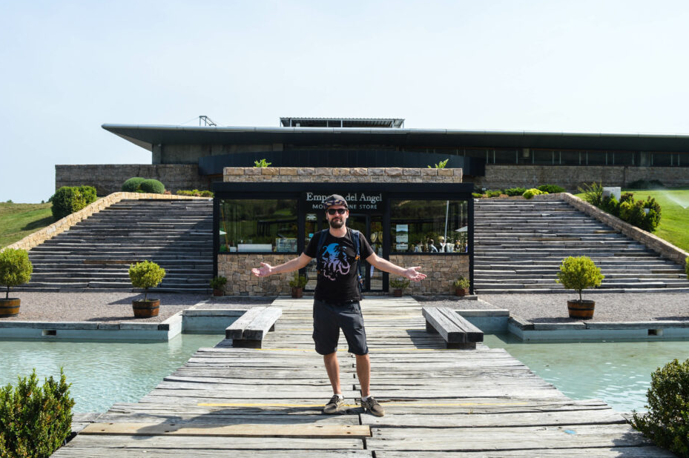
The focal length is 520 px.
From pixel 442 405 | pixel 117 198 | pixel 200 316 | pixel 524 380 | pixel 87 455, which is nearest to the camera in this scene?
pixel 87 455

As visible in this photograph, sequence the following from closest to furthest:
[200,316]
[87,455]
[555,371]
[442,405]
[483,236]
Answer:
[87,455] → [442,405] → [555,371] → [200,316] → [483,236]

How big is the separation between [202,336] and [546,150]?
39.5m

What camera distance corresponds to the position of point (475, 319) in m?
12.3

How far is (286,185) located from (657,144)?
4026cm

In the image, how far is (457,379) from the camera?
6.20m

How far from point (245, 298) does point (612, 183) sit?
3656cm

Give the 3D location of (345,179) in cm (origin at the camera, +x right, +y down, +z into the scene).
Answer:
(2, -164, 1726)

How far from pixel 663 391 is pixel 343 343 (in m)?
5.09

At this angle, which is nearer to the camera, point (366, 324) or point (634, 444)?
point (634, 444)

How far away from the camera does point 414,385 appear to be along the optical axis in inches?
233

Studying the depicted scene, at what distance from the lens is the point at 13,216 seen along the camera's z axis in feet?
100

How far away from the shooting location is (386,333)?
9288 mm

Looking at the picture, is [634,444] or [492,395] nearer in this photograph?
[634,444]

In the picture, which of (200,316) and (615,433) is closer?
(615,433)

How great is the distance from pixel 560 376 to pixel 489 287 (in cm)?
985

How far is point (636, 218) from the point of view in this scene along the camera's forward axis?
2306 cm

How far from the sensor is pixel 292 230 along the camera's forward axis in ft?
53.6

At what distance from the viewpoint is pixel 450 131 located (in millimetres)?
40467

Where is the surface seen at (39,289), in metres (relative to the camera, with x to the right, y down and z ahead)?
(-10.76, 2.13, 18.18)

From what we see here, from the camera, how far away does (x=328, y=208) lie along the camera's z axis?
4882 millimetres

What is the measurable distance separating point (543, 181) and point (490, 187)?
4332 mm

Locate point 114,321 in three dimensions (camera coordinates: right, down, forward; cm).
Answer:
(-534, 214, 1195)
